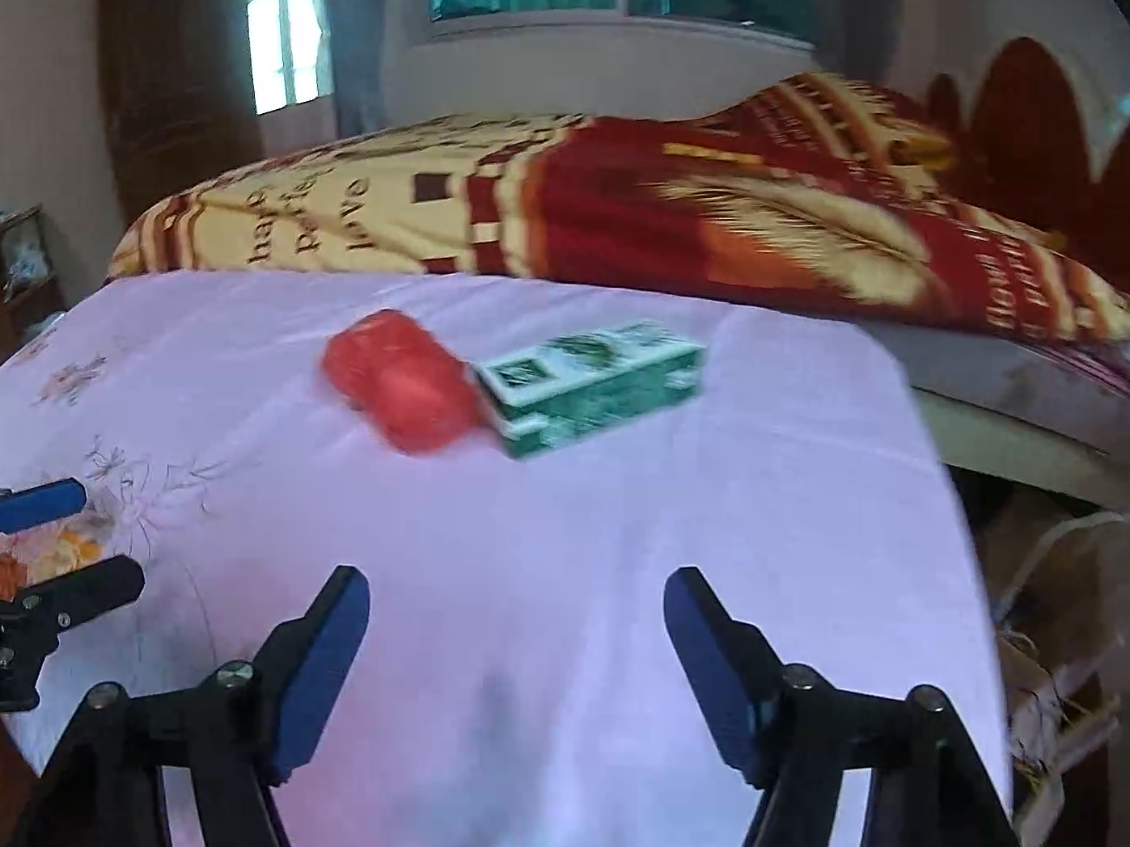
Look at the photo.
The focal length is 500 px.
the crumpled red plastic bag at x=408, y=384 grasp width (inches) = 2
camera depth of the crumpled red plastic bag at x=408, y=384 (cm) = 27
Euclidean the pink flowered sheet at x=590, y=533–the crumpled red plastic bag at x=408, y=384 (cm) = 13
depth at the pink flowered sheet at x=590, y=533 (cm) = 23
